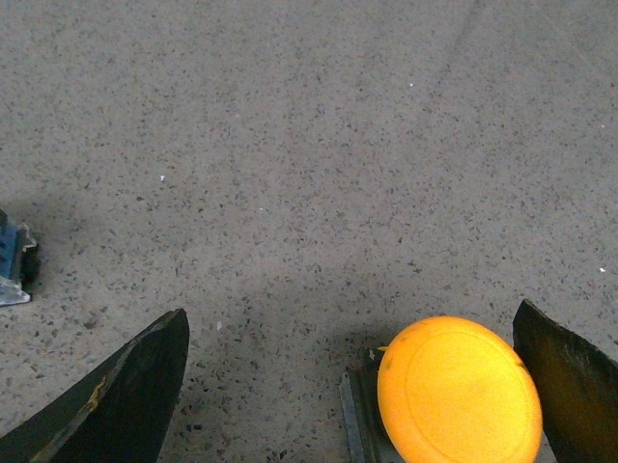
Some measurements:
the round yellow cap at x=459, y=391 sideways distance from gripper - right by 24 millimeters
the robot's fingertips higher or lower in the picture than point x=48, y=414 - higher
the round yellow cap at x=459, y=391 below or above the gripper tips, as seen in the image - below
